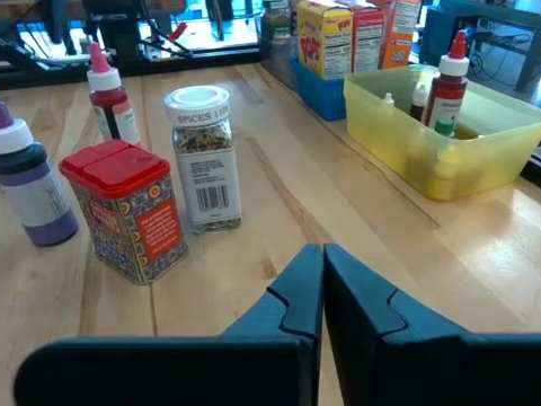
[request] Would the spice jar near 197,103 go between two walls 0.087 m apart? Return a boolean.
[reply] True
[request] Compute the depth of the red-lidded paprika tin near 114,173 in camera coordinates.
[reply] About 0.223 m.
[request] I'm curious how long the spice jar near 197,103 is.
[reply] About 0.111 m.
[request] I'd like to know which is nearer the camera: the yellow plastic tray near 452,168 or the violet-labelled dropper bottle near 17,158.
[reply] The violet-labelled dropper bottle.
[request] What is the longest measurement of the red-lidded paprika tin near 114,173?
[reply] About 0.100 m.
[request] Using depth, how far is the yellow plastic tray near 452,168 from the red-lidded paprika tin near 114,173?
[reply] About 0.261 m.
